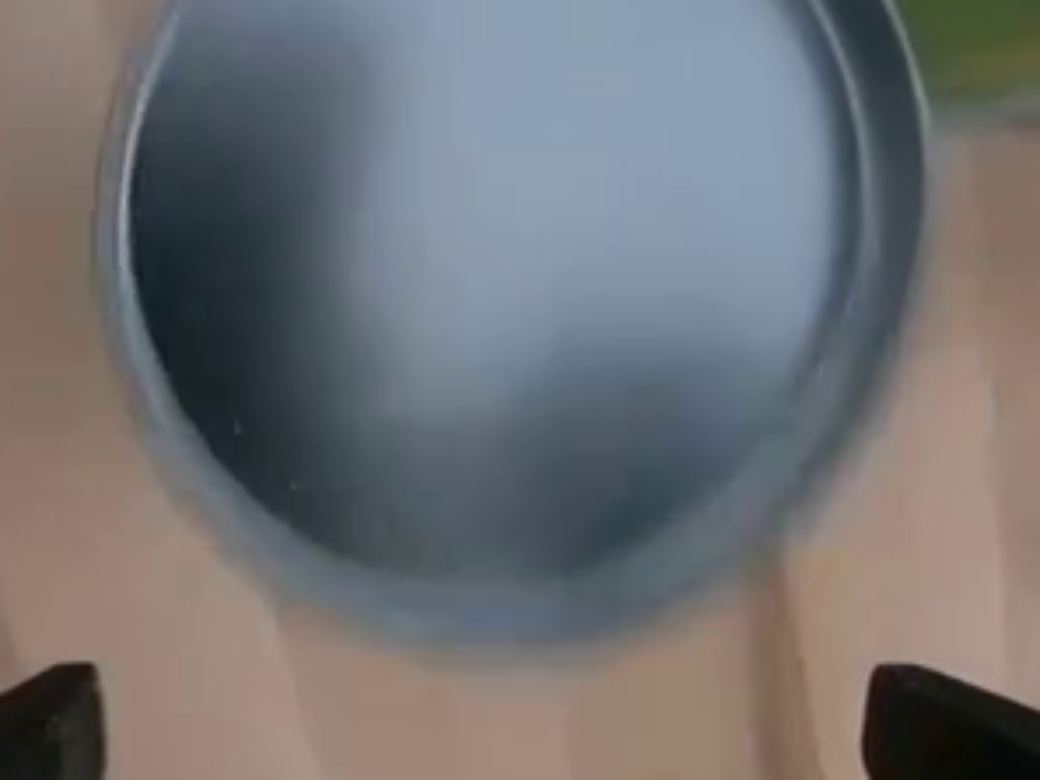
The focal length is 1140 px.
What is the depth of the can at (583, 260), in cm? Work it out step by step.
Real size ≈ 6.2 cm
Edge pixels: (99, 260), (919, 260)
Size in pixels = 919 − 99 = 820 px
Depth = focal length × real size ÷ size in pixels = 1140 × 6.2 ÷ 820 = 8.6 cm
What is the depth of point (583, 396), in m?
0.09
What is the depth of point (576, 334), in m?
0.08
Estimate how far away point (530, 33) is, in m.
0.08
